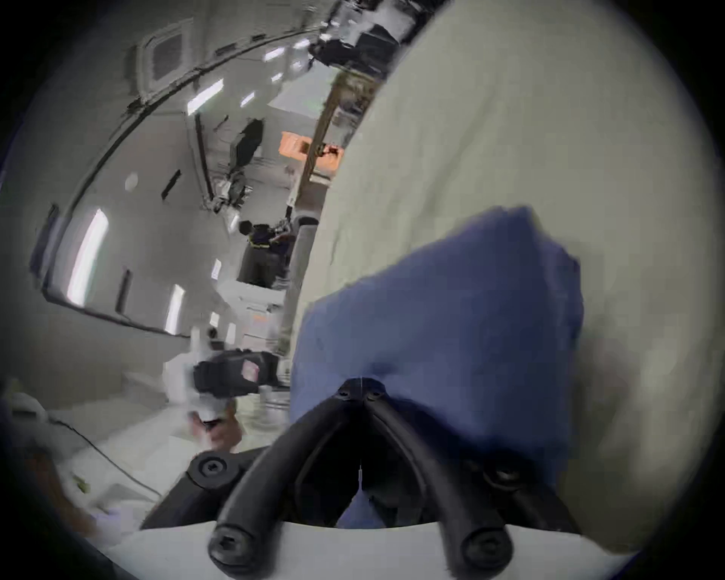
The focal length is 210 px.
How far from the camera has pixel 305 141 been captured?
19.981 ft

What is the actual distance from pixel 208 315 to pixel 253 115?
710.0 cm

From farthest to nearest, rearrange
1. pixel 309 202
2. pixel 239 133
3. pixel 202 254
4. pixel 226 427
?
pixel 202 254 → pixel 239 133 → pixel 309 202 → pixel 226 427

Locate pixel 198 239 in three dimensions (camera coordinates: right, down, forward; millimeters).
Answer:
(-5738, -1772, 5951)

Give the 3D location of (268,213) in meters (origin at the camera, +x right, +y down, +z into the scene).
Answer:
(-3.343, -2.714, 6.819)

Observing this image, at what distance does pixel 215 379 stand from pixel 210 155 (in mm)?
8516

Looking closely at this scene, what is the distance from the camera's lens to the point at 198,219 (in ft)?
18.713

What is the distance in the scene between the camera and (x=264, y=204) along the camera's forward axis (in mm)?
6777

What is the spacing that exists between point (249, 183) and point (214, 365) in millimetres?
8488

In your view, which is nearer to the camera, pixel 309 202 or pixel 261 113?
pixel 309 202

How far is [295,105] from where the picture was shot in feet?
15.514

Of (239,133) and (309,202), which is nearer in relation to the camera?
(309,202)

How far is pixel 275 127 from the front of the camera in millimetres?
5394

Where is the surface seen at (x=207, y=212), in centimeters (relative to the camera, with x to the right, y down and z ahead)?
(-546.2, -273.1, 592.1)

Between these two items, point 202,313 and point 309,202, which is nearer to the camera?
point 309,202

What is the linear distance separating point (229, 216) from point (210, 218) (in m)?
0.689

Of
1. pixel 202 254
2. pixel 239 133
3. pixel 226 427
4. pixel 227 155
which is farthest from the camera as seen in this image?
pixel 202 254

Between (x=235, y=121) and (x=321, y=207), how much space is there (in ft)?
20.217

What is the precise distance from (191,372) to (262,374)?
0.382 ft

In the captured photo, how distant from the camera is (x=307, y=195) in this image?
2552 millimetres

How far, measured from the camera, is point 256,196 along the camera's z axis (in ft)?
21.898

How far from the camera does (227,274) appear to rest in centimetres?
658.6

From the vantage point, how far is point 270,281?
6.821 meters
